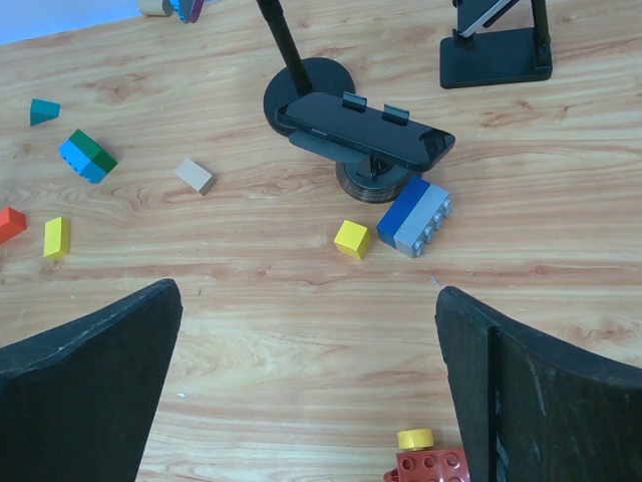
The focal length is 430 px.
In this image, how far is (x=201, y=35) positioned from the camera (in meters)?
0.62

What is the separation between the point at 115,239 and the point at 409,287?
351 mm

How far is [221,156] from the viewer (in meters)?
0.52

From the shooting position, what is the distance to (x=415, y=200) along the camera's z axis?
15.59 inches

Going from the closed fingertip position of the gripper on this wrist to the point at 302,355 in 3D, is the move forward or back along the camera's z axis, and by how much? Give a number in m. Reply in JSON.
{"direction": "forward", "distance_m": 0.251}

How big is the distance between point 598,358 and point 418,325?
12.18 inches

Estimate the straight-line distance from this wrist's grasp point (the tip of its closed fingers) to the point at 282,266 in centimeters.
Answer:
29.5

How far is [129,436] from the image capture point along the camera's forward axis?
4.45 inches

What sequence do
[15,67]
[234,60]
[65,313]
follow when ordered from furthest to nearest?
[15,67] > [234,60] > [65,313]

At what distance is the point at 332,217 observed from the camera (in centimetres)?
45.0

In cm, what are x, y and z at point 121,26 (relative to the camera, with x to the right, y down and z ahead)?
(-32.1, -34.5, 68.8)

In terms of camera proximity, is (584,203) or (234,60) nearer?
(584,203)

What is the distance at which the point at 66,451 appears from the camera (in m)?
0.09

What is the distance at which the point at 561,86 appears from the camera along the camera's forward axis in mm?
440

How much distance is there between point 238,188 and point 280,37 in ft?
0.55

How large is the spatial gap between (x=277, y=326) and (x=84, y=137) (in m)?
0.37

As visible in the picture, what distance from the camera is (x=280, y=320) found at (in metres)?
0.42

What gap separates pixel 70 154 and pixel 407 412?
50.3cm

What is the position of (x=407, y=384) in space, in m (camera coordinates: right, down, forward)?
(0.074, 0.122, 0.367)

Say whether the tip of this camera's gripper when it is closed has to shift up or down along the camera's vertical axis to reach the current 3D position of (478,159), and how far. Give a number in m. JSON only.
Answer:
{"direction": "up", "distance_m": 0.100}

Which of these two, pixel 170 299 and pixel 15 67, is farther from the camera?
pixel 15 67

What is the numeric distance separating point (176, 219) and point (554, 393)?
483mm

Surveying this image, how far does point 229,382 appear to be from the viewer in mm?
409

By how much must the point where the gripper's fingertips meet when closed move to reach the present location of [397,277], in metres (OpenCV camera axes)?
(0.077, 0.017, 0.257)

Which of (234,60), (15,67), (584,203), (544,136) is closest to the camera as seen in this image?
(584,203)

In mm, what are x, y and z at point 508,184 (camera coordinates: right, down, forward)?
(181, -55, 414)

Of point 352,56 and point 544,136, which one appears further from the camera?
point 352,56
